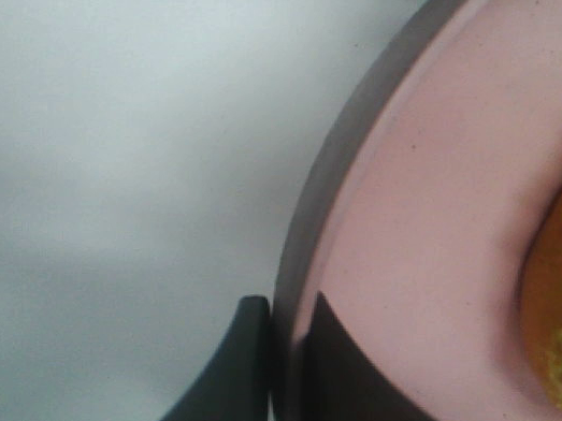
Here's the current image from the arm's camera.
the spot at (457, 164) further than 20 centimeters from cam No
I'd like the distance from the camera to the spot at (15, 163). [centimetres] 17.7 centimeters
Find the real distance, not the image one, between the spot at (457, 164) and the spot at (58, 114). [centimetres] 12.8 centimeters
what is distance of the spot at (210, 213) to the camera
[centimetres] 21.3 centimeters
Work out how far the spot at (58, 114) is from the camera's viewpoint. [centimetres] 17.8 centimeters
Tell me which of the spot at (349, 267) and the spot at (170, 183) sits nearer to the lens. The spot at (349, 267)
how far the spot at (349, 267) from the spot at (125, 280)
[centimetres] 11.4 centimeters
